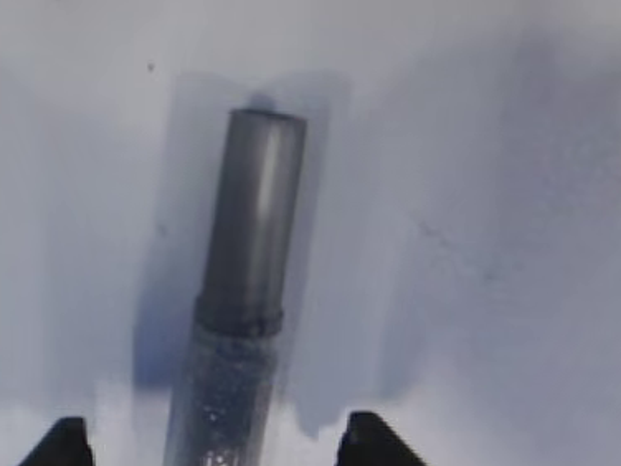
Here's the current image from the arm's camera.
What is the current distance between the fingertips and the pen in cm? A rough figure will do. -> roughly 1 centimeter
